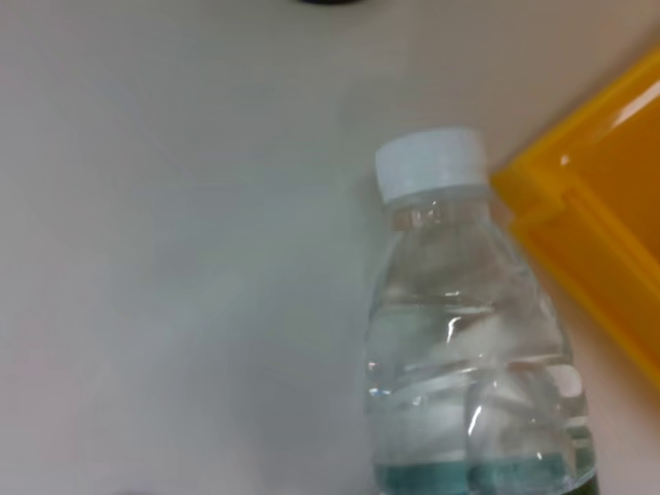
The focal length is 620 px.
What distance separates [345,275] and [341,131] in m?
0.05

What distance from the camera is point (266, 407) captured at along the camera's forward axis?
195mm

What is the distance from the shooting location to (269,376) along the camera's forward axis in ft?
0.65

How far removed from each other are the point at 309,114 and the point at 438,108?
0.147 feet

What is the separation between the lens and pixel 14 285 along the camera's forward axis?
188 millimetres

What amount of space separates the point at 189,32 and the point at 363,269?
96mm

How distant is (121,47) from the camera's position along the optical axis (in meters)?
0.20

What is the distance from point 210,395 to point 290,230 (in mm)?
57

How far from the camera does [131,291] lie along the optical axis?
19.3 cm

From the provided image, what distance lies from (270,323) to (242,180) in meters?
0.05

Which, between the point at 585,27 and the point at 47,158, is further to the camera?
the point at 585,27

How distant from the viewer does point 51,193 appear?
192 millimetres

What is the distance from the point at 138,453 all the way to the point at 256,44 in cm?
13.4

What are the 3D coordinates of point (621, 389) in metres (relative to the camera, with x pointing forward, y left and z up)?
(0.215, -0.097, -0.048)

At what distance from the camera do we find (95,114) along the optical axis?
197 mm

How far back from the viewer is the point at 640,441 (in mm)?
214

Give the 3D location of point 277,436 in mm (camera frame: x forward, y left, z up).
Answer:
(195, 18, -58)

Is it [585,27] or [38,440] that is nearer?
[38,440]

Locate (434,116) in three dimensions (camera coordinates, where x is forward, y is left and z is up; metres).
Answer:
(0.215, -0.034, 0.046)

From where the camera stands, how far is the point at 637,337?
198mm
